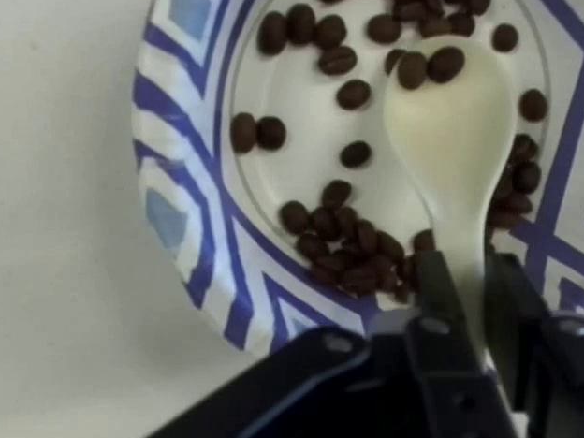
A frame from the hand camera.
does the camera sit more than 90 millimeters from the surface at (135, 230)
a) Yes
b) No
a
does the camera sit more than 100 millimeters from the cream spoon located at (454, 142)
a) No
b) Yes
b
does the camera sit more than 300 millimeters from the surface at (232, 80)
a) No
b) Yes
a
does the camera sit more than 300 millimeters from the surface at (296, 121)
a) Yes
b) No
b
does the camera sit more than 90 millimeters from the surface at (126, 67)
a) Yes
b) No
a
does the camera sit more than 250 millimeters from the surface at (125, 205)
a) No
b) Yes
a
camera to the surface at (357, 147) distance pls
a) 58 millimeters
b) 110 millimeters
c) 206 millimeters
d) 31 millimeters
c
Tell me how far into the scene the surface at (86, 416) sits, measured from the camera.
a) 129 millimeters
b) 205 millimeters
b
